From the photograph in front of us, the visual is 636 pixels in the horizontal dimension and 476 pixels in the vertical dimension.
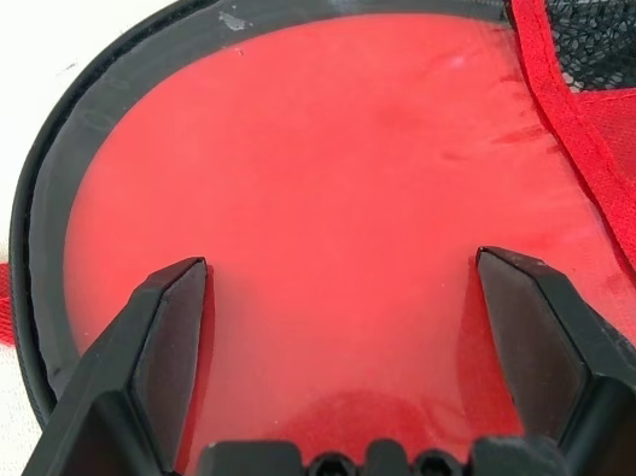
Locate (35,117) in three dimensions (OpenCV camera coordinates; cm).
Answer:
(-9.9, -4.3, 16.6)

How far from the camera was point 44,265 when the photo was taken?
0.425ft

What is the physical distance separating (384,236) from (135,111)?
92mm

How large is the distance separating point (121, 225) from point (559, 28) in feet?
0.513

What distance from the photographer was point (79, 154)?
14.8cm

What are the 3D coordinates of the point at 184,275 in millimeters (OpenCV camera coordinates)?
(-31, 9, 108)

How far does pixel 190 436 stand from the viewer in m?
0.112

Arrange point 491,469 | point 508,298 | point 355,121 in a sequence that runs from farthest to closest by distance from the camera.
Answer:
point 355,121
point 508,298
point 491,469

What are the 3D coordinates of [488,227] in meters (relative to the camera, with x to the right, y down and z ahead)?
(0.048, -0.003, 0.135)

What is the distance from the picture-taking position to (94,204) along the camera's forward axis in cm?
14.1

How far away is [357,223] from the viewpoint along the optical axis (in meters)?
0.138

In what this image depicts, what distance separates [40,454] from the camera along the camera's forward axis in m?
0.065

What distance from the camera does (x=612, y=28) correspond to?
16.2 centimetres

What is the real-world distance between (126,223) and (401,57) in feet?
0.347

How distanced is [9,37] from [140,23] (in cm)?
5.8

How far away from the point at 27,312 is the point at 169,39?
0.103 metres

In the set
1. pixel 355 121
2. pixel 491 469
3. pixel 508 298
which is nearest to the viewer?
pixel 491 469

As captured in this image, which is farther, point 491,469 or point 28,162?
point 28,162

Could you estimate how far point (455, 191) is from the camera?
0.142 metres

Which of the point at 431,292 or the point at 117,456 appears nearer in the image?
the point at 117,456

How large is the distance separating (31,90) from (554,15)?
0.607 ft

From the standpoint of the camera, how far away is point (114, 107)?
0.157 metres

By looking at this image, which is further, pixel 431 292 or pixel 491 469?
pixel 431 292
